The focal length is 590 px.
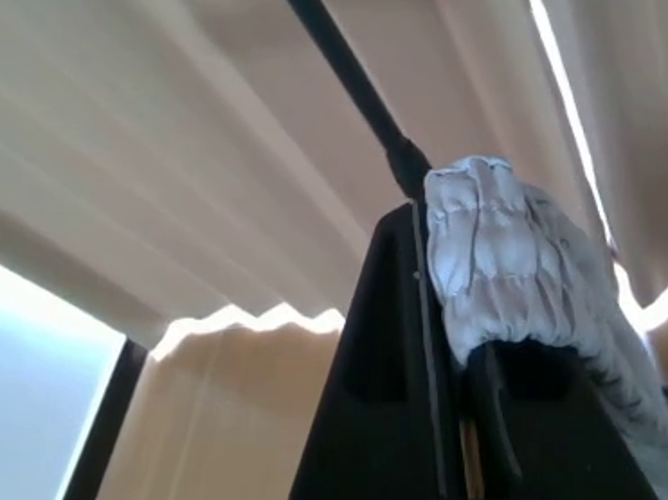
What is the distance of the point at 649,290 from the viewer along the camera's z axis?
1026 mm

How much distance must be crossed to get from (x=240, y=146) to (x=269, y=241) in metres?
0.281

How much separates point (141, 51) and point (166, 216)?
0.422 meters

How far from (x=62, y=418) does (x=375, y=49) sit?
1277 millimetres

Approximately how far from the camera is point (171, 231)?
1216 millimetres

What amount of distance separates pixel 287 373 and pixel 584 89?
41.36 inches

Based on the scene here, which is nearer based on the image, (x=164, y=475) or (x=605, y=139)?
(x=605, y=139)

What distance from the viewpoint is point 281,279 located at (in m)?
1.326

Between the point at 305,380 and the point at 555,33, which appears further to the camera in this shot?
the point at 305,380

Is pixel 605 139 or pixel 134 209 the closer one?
pixel 605 139

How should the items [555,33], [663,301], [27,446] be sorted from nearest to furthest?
[555,33] < [663,301] < [27,446]

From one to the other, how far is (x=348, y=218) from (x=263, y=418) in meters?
0.677

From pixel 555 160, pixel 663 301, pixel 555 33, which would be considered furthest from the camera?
pixel 663 301

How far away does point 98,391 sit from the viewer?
1.618m

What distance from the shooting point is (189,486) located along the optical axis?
152.0cm

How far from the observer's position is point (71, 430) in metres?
1.538

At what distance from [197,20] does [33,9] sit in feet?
0.712

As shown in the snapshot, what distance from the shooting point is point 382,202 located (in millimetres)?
983

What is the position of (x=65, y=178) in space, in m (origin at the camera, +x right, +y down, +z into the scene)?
(-0.484, -0.130, 1.111)

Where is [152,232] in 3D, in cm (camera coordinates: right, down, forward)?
(-36.9, -3.6, 124.0)

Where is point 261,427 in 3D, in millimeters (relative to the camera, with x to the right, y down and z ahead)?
(-176, 439, 1479)

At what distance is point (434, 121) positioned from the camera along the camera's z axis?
31.30 inches

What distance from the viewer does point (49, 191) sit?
1162mm
